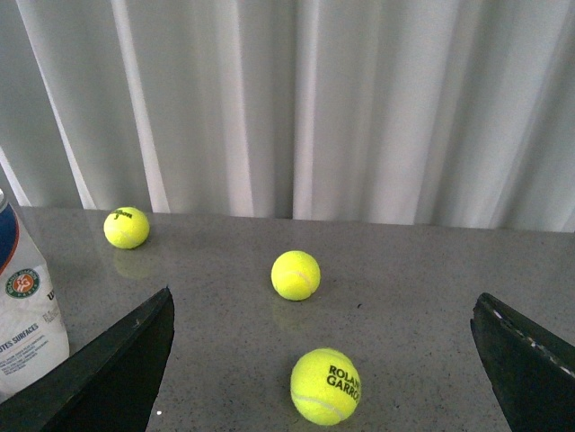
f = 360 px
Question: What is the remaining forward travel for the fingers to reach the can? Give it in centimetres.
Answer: 15.6

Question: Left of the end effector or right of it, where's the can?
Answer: left

